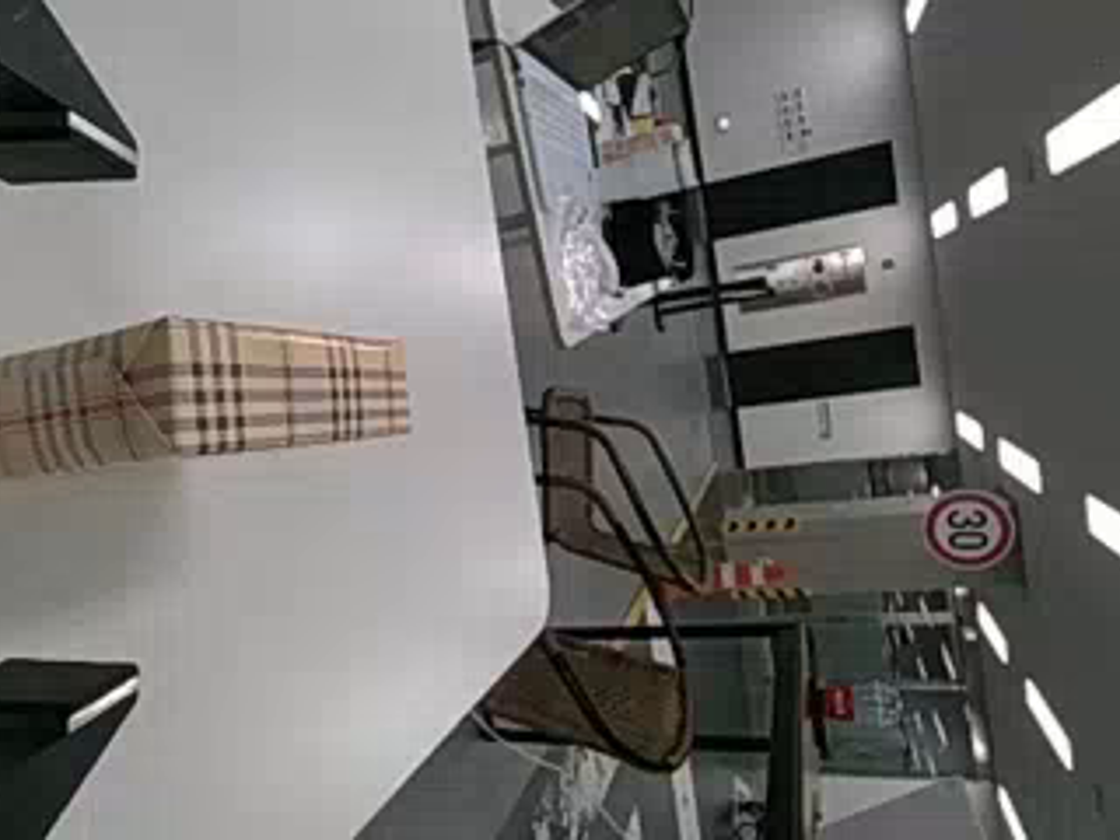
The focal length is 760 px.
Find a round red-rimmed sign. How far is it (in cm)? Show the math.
Location: (971, 530)
Opposite edges: (971, 491), (971, 568)
Span in the image = 568 − 491 = 77 px
True span ≈ 44.5 cm
Depth = focal length × true span ÷ span in the image = 760 × 44.5 ÷ 77 = 439.2 cm
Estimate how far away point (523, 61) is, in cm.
114.5
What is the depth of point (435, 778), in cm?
224.1
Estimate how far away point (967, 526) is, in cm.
423.4
